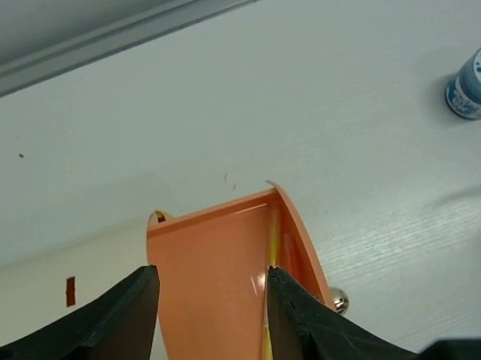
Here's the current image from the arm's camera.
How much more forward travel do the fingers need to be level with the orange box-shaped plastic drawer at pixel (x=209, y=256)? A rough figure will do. 5 in
